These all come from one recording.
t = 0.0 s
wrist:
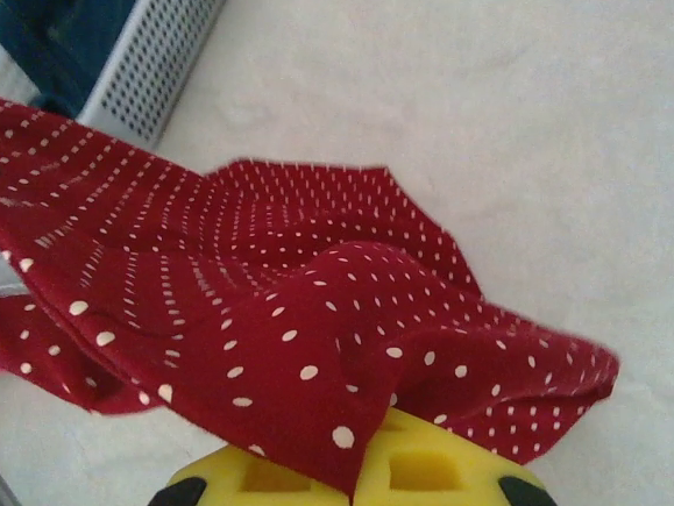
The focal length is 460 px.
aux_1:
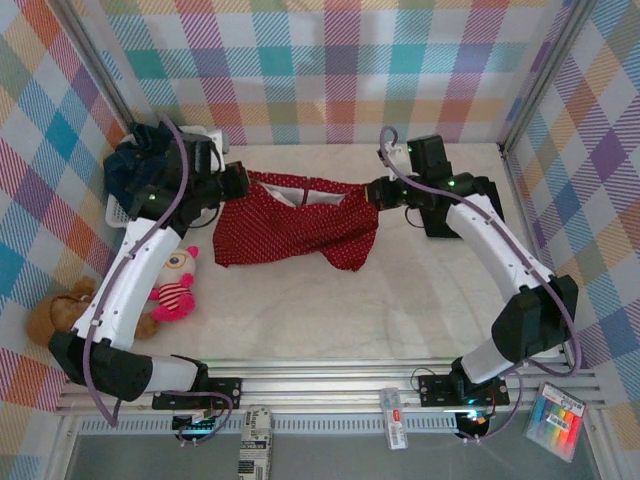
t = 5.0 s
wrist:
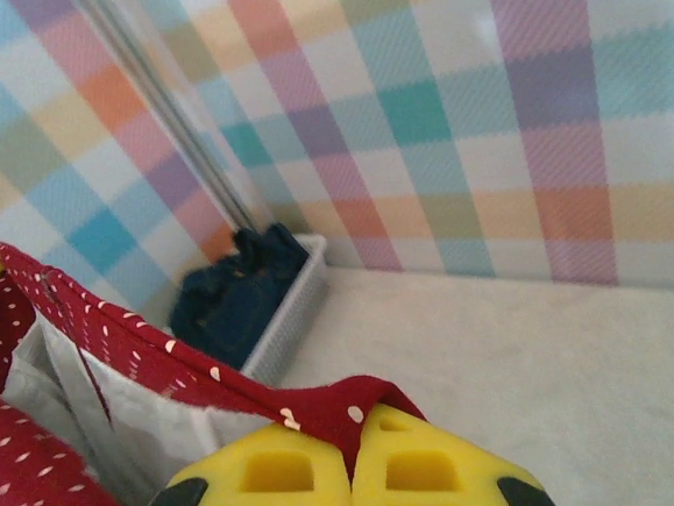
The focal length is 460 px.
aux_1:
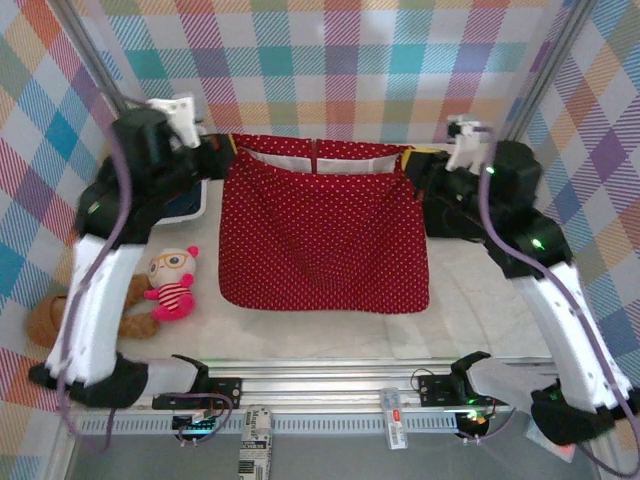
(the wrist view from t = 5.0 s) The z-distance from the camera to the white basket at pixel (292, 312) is 76.8 cm.
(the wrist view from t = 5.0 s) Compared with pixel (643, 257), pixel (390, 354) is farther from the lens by 12.9 cm.
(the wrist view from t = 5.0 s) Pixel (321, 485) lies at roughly 6.1 cm from the camera.
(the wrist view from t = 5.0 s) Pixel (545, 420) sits 53.1 cm from the camera.
